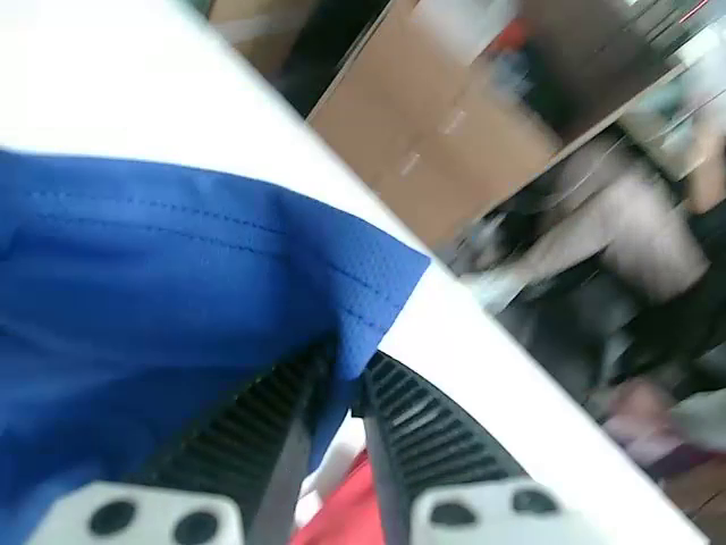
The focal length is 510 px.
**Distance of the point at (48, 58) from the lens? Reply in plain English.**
The distance between the lens and the point at (48, 58) is 0.442 meters.

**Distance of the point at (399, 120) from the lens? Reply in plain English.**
The distance between the lens and the point at (399, 120) is 1.464 meters.

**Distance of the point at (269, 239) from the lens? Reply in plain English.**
The distance between the lens and the point at (269, 239) is 0.137 meters.

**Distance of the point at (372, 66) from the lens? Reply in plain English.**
The distance between the lens and the point at (372, 66) is 1.418 meters.

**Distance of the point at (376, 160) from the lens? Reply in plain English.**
The distance between the lens and the point at (376, 160) is 1.563 meters.

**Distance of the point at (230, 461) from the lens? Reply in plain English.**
The distance between the lens and the point at (230, 461) is 0.088 meters.

